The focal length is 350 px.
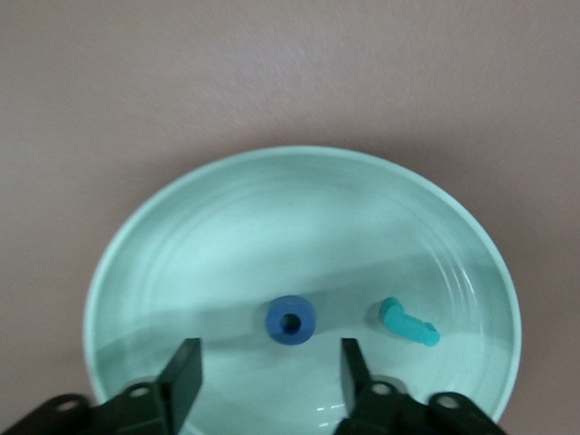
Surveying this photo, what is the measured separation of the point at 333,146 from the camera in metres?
0.162

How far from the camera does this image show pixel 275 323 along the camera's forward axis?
0.173 meters

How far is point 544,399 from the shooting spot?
19.6 centimetres

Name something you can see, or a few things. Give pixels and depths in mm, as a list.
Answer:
- green plate [163, 236]: 161 mm

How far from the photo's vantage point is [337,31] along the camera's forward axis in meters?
0.149

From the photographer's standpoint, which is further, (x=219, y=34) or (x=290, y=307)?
(x=290, y=307)

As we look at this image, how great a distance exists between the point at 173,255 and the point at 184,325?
40mm

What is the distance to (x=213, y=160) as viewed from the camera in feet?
0.538

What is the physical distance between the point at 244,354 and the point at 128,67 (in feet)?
0.490

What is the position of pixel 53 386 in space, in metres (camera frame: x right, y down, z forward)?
(-0.135, 0.094, 0.197)

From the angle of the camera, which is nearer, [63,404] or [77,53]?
[63,404]

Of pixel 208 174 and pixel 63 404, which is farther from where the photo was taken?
pixel 208 174

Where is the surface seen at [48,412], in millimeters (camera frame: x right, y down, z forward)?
(-70, 55, 100)

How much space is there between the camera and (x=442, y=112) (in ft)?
0.514

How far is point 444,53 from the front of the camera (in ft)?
0.493

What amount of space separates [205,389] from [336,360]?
7.4 centimetres

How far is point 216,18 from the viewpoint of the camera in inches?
5.81
